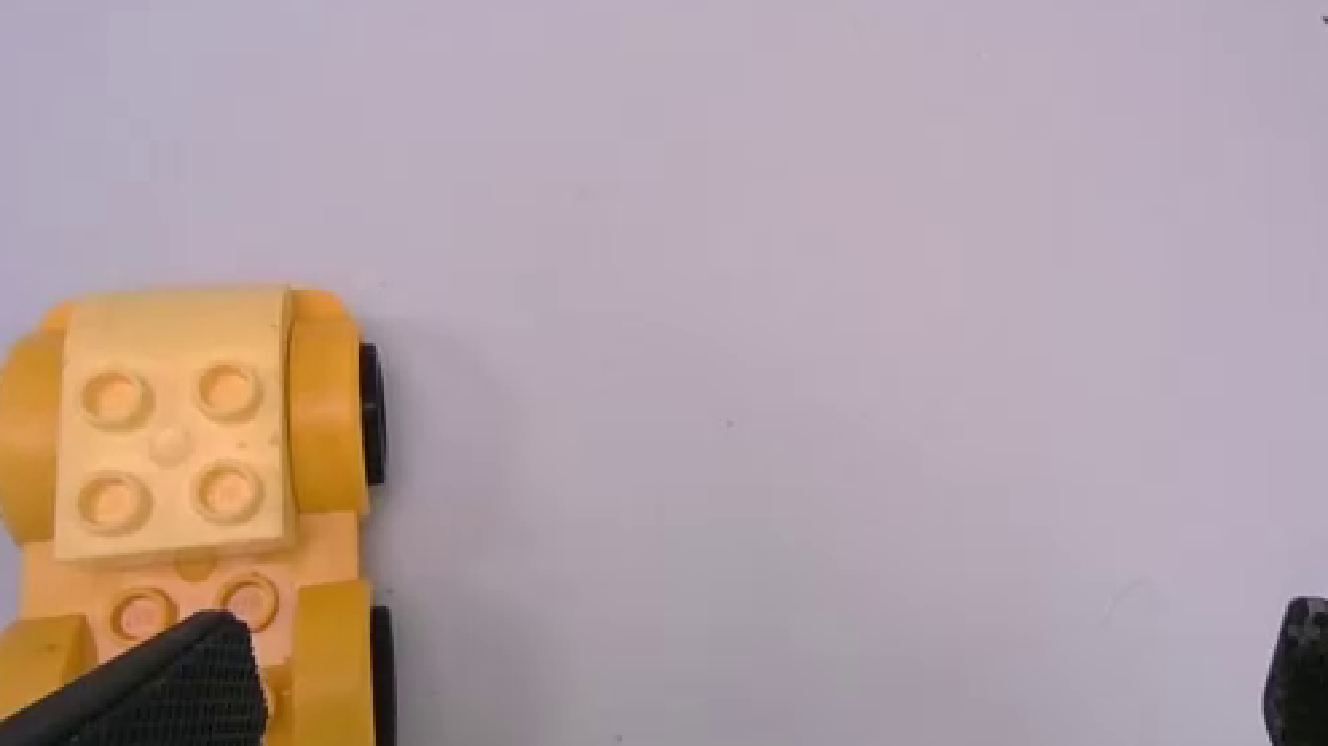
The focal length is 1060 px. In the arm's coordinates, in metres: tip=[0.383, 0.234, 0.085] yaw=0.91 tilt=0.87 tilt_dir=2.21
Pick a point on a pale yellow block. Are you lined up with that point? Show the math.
Pale yellow block: at (170, 374)
Going straight down, the gripper lands at: (578, 680)
Offset right in the image ≈ -0.073 m
Offset up in the image ≈ 0.046 m
Image right, in the arm's axes = (cos(yaw), sin(yaw)) = (cos(0.91), sin(0.91)) = (0.614, 0.790)
Image up, in the arm's axes = (-sin(yaw), cos(yaw)) = (-0.790, 0.614)
Move = offset right × image right + offset up × image up = -0.073 × (0.614, 0.790) + 0.046 × (-0.790, 0.614) = (-0.081, -0.029) m
New position = tip + move = (0.383, 0.234) + (-0.081, -0.029) = (0.302, 0.205) m
Length of the move = √((-0.081)² + (-0.029)²) = 0.086 m
Lined up (within 0.02 m)? 0.086 ≥ 0.02, so no
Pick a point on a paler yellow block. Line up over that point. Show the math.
Paler yellow block: at (181, 441)
Going straight down, the gripper lands at: (578, 680)
Offset right in the image ≈ -0.070 m
Offset up in the image ≈ 0.034 m
Image right, in the arm's axes = (cos(yaw), sin(yaw)) = (cos(0.91), sin(0.91)) = (0.614, 0.790)
Image up, in the arm's axes = (-sin(yaw), cos(yaw)) = (-0.790, 0.614)
Move = offset right × image right + offset up × image up = -0.070 × (0.614, 0.790) + 0.034 × (-0.790, 0.614) = (-0.070, -0.034) m
New position = tip + move = (0.383, 0.234) + (-0.070, -0.034) = (0.313, 0.200) m
Length of the move = √((-0.070)² + (-0.034)²) = 0.078 m
Lined up already (within 0.02 m)? 0.078 ≥ 0.02, so no
